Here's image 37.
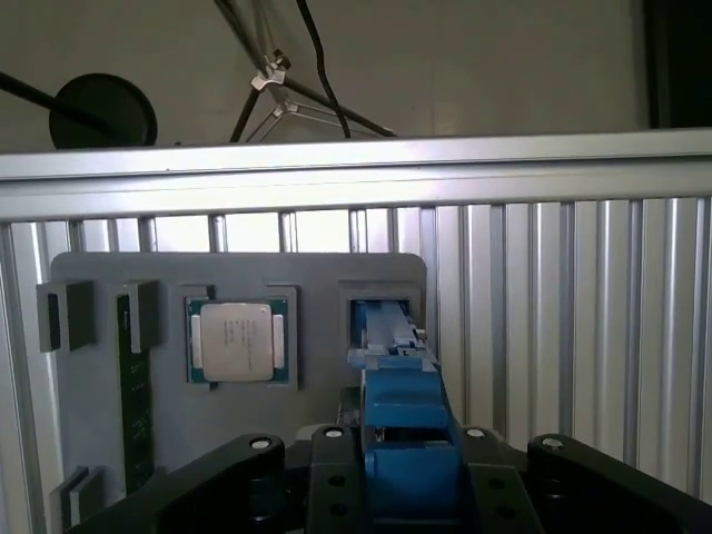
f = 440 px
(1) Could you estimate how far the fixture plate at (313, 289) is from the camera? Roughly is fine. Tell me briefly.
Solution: Around 10 inches.
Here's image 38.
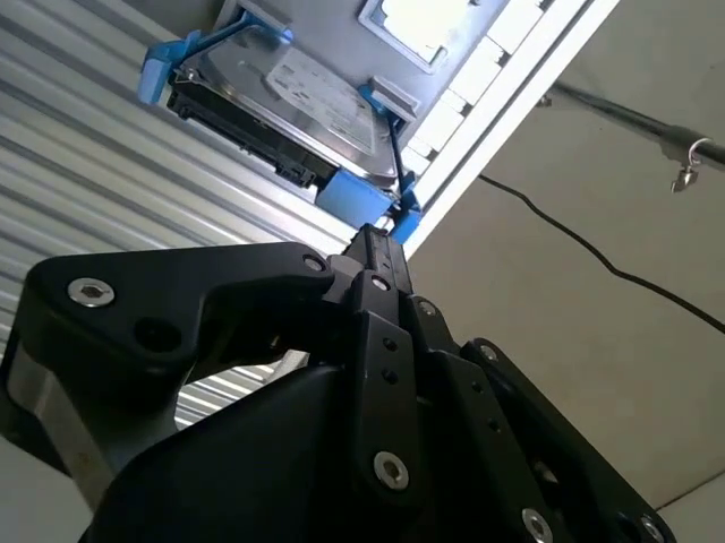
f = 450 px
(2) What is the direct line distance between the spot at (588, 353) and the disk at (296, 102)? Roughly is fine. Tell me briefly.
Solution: About 71 inches apart.
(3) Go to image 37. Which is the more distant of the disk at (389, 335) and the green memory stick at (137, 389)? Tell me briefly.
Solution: The green memory stick is further.
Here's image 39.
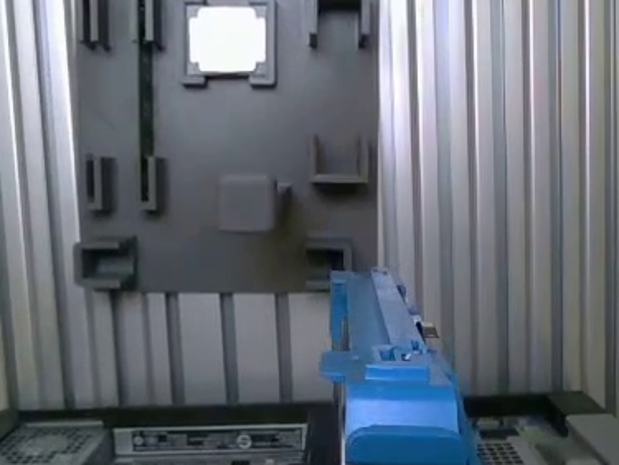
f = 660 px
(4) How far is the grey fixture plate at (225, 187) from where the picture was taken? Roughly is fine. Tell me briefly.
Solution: It's roughly 13 inches from the lens.
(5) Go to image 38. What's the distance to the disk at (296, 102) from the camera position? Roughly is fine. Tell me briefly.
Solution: Maybe 8 inches.
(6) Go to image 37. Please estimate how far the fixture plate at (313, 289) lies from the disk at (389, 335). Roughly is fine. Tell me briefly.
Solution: I'd say 3 inches.
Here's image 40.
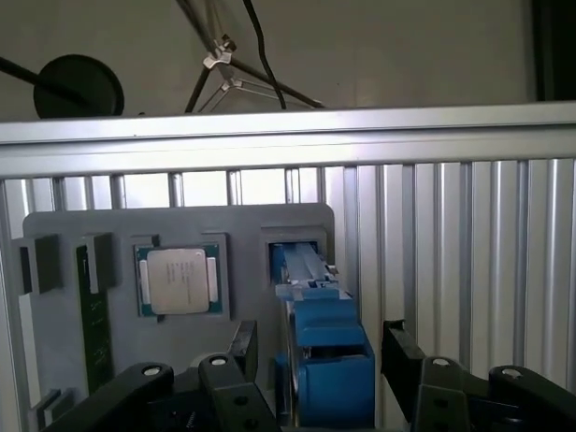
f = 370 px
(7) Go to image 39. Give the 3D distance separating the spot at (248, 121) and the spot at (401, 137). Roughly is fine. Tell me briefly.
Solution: roughly 4 inches
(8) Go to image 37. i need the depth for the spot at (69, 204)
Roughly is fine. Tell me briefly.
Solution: It's about 10 inches away.
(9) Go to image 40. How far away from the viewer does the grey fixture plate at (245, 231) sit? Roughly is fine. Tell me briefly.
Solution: It's about 10 inches away.
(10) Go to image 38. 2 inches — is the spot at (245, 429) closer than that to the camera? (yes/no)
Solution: No
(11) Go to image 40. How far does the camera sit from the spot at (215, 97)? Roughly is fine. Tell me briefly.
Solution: Somewhere near 41 inches.
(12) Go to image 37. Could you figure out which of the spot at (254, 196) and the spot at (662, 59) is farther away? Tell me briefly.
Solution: Farther: the spot at (662, 59)
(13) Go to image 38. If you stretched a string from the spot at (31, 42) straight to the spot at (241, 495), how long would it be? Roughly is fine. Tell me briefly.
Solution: Looks like 14 inches.
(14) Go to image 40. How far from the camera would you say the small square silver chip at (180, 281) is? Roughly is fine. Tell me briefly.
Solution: That's 9 inches.
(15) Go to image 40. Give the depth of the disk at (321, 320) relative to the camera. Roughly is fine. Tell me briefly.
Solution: Looks like 4 inches.
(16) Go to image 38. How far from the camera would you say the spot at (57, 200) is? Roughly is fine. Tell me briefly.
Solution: Depth: 14 inches.
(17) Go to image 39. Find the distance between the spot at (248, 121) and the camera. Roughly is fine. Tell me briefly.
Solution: The depth is 18 inches.
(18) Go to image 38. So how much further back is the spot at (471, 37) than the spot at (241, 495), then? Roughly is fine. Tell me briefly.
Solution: Around 9 inches, I think.
